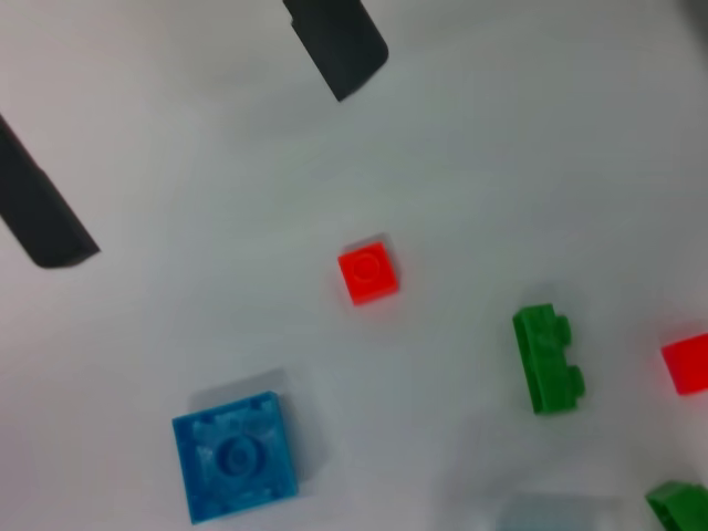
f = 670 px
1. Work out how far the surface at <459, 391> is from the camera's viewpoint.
210 mm
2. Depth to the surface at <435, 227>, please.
223 mm
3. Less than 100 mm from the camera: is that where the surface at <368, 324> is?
no
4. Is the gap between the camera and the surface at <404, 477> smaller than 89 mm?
no
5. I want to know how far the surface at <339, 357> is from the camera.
215 mm
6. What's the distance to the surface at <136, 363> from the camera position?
220 mm
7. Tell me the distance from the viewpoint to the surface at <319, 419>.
211 mm
